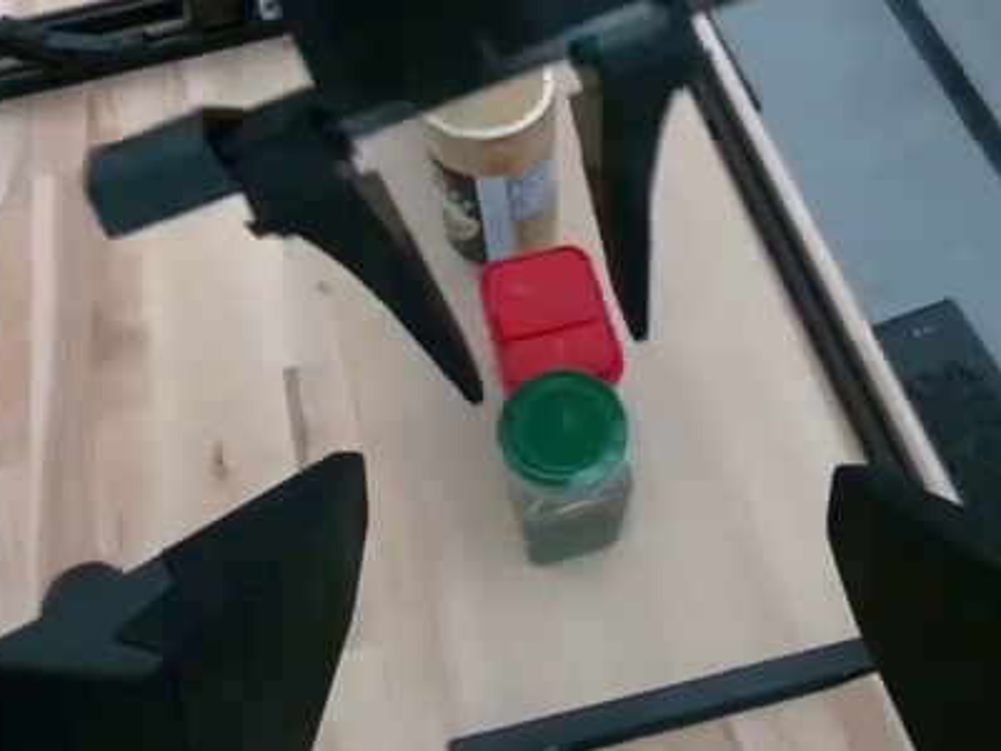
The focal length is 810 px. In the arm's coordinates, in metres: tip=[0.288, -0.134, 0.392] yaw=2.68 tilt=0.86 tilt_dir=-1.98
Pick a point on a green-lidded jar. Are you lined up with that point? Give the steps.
Green-lidded jar: at (564, 421)
Going straight down, the gripper lands at: (584, 701)
Gap right in the image ≈ -0.006 m
Gap up in the image ≈ 0.076 m
Image right, in the arm's axes = (cos(yaw), sin(yaw)) = (cos(2.68), sin(2.68)) = (-0.895, 0.445)
Image up, in the arm's axes = (-sin(yaw), cos(yaw)) = (-0.445, -0.895)
Move = gap right × image right + gap up × image up = -0.006 × (-0.895, 0.445) + 0.076 × (-0.445, -0.895) = (-0.028, -0.071) m
Goal = tip + move = (0.288, -0.134) + (-0.028, -0.071) = (0.260, -0.205) m
Distance to move = √((-0.028)² + (-0.071)²) = 0.076 m
Lined up (within 0.02 m)? 0.076 ≥ 0.02, so no
